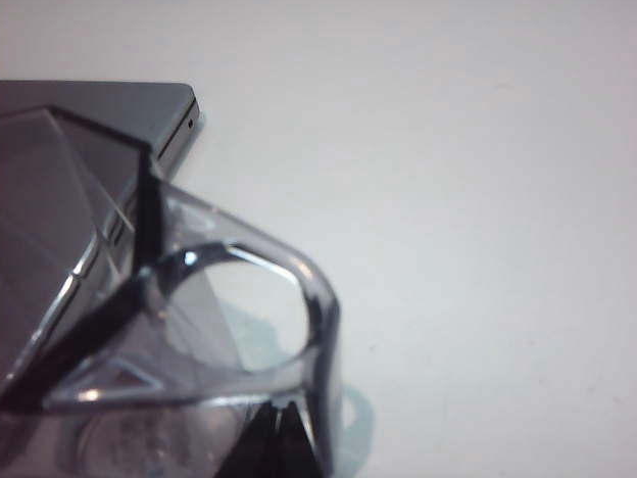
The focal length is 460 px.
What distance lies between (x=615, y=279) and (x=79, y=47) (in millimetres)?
378

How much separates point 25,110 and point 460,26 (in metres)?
0.269

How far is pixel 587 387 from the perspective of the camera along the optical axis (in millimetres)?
150

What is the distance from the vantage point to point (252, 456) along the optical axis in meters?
0.080

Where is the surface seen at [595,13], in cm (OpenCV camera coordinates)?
(17.8, -14.5, 29.7)

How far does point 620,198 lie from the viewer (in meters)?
0.198

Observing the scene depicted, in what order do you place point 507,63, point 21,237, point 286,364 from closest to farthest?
point 286,364, point 21,237, point 507,63

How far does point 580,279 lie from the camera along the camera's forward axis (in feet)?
0.575

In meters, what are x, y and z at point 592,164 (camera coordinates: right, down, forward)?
(0.126, -0.034, 0.212)

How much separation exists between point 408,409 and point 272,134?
0.163 meters

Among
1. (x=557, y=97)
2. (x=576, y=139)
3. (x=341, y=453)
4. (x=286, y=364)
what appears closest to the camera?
(x=341, y=453)

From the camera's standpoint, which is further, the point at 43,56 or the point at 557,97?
the point at 43,56

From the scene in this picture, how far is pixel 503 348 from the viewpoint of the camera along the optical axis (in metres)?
0.162

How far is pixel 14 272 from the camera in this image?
7.26 inches

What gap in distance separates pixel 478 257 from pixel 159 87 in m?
0.192

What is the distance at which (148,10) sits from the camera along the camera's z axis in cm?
38.2

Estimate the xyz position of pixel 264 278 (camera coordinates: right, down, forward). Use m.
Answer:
(-0.022, 0.016, 0.194)

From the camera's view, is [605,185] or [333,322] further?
[605,185]

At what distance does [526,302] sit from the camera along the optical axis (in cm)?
17.2

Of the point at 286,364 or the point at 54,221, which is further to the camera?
the point at 54,221

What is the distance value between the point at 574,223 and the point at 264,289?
0.430 feet

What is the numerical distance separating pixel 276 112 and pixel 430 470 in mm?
201

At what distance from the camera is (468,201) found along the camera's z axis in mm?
207
